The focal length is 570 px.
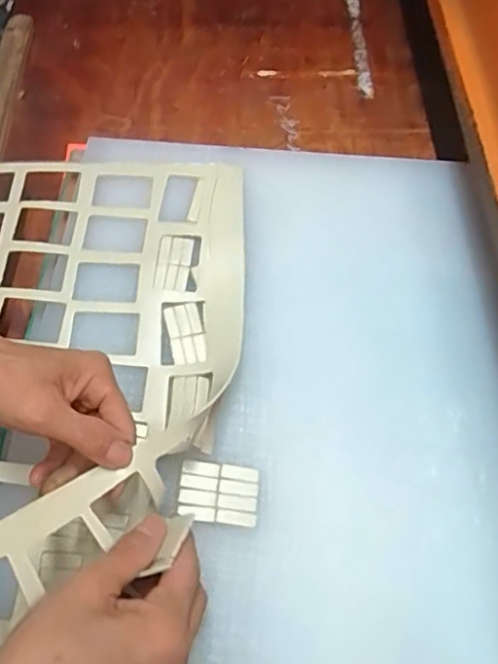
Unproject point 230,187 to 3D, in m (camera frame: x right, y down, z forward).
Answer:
(-0.020, -0.138, 0.527)

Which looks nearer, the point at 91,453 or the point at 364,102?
the point at 91,453

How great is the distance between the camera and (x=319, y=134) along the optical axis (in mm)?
617

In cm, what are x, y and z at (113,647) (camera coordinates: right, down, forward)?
(-6.7, 14.8, 28.9)

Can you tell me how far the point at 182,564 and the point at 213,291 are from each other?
8.51 inches

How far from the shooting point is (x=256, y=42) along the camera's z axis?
67.0cm

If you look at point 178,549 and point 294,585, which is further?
point 294,585

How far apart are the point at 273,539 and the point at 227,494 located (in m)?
0.044

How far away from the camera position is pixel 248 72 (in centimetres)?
64.5

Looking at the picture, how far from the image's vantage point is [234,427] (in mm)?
443

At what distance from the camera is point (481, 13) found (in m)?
0.453

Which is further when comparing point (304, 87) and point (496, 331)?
point (304, 87)

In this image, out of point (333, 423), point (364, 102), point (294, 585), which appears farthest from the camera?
point (364, 102)

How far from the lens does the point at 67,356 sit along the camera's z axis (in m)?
0.362

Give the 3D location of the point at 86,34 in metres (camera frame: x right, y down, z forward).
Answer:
(-0.206, -0.376, 0.662)

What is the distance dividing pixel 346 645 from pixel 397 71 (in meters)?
0.568

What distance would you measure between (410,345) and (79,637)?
32.4 centimetres

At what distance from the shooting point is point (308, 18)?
674 mm

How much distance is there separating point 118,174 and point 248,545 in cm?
33.3

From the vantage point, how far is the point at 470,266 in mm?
498

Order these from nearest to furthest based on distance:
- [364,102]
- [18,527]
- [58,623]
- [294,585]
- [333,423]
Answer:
[58,623]
[18,527]
[294,585]
[333,423]
[364,102]

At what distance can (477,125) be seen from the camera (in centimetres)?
46.3

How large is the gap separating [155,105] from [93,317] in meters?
0.284
